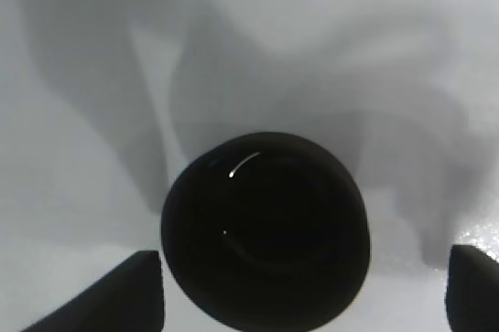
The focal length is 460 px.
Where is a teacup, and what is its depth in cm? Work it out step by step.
Location: (266, 244)
Edge pixels: (177, 282), (359, 191)
Apparent size = √((359 − 177)² + (282 − 191)²) = 203 px
True size ≈ 6.2 cm
Depth = focal length × true size / apparent size = 460 × 6.2 / 203 = 14.0 cm
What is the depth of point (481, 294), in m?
0.100
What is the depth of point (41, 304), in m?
0.169
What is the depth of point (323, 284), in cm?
14.2
